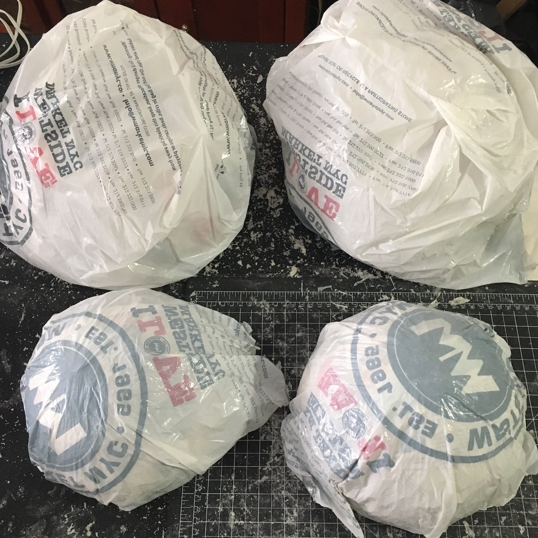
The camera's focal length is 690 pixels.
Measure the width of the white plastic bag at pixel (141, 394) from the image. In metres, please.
0.178
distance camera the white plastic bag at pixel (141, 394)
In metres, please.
0.591
